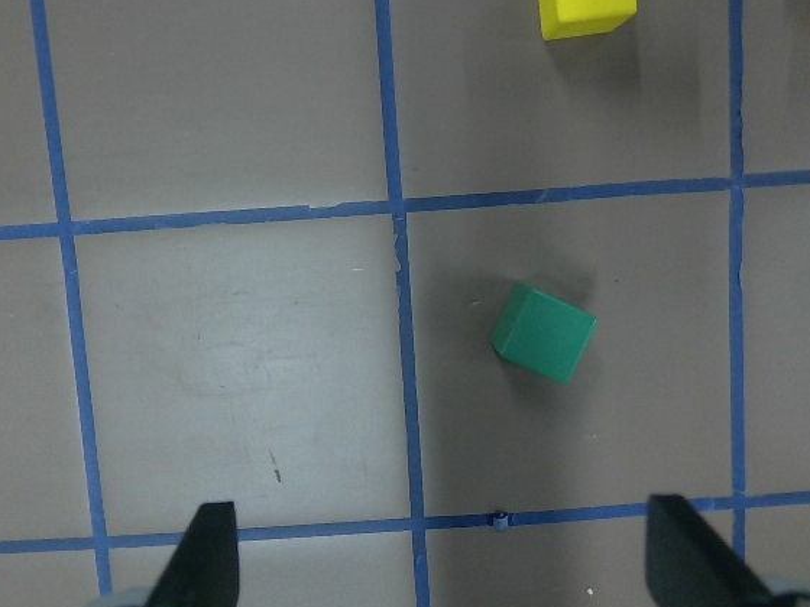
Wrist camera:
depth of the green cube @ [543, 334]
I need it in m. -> 0.440m.
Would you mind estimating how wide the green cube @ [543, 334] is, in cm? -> 5.9cm.
